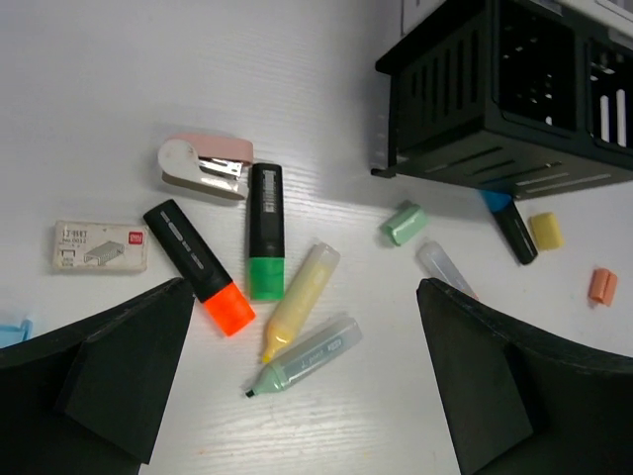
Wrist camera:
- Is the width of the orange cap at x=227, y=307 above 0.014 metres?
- yes
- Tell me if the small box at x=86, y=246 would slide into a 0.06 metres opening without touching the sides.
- yes
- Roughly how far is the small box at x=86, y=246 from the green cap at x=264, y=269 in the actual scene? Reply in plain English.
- Close to 0.116 metres.
